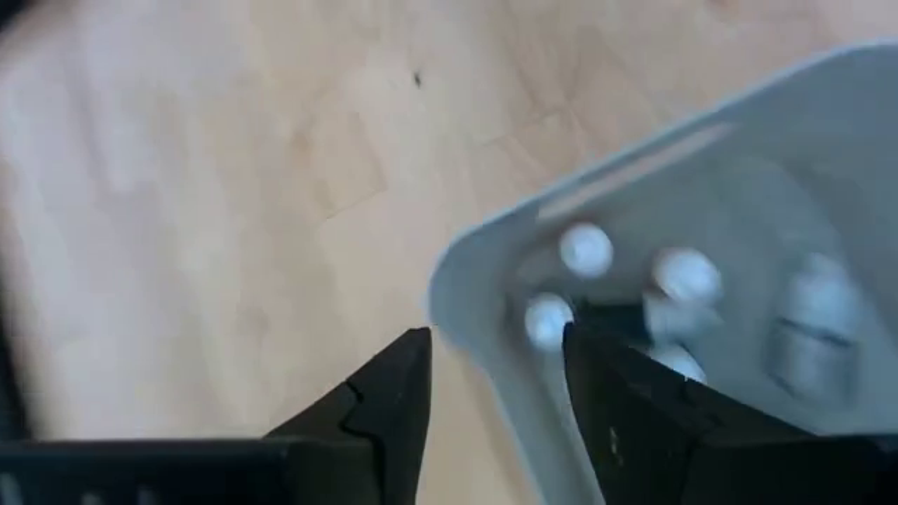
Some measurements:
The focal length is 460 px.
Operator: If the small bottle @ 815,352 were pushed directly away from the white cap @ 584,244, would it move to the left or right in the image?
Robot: right
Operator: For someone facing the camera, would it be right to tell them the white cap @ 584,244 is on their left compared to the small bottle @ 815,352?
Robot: no
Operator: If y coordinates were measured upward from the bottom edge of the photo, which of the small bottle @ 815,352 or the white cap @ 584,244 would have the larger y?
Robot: the white cap
